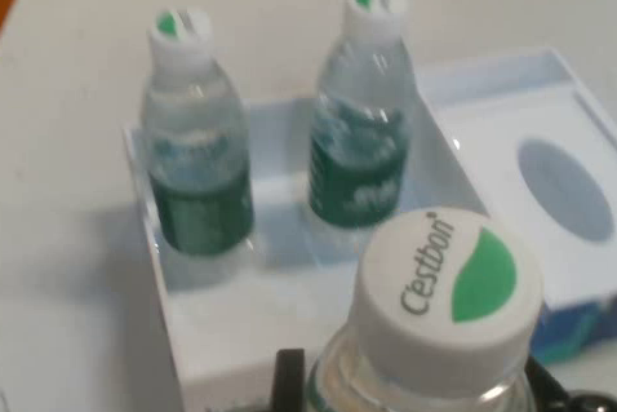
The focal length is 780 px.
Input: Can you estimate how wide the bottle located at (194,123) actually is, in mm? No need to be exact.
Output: 56
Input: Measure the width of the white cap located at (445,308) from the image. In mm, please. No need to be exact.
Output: 32
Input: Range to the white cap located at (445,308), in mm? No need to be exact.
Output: 138
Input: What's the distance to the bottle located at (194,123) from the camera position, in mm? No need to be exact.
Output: 399
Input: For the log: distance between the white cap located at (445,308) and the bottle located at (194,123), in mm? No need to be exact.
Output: 280
